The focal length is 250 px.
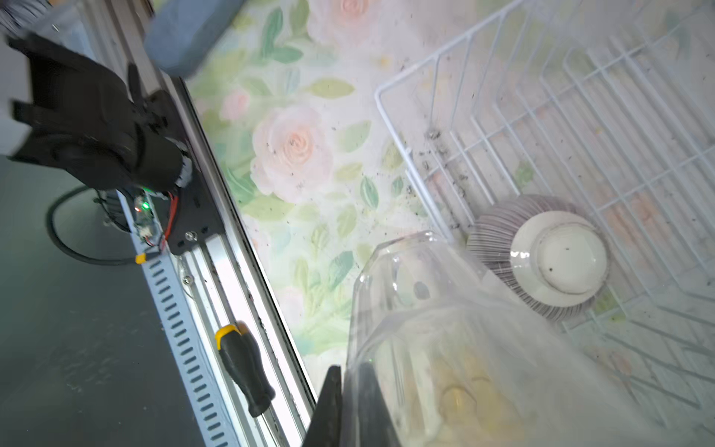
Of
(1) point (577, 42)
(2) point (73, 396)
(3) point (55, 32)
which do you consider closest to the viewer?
(1) point (577, 42)

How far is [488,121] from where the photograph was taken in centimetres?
27.8

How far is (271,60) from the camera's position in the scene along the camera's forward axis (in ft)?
1.041

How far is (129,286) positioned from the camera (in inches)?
12.51

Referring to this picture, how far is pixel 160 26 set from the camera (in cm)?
30.1

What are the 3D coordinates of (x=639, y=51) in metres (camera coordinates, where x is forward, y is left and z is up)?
(0.264, -0.304, 0.183)

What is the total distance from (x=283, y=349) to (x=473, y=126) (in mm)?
321

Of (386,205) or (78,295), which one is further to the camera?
(78,295)

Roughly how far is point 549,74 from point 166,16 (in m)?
0.446

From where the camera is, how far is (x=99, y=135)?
193mm

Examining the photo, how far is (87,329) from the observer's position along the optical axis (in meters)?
0.320

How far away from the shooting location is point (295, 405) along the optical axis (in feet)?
0.942

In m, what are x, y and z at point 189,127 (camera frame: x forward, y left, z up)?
(0.320, 0.206, 0.130)

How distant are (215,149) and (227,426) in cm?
31.1

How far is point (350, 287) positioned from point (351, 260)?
2.9cm

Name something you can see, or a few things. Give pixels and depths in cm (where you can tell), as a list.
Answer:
- black-and-yellow screwdriver (244, 368): 27.2 cm
- clear tumbler (425, 294)

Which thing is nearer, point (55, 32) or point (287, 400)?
point (287, 400)

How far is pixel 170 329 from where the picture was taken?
0.307m
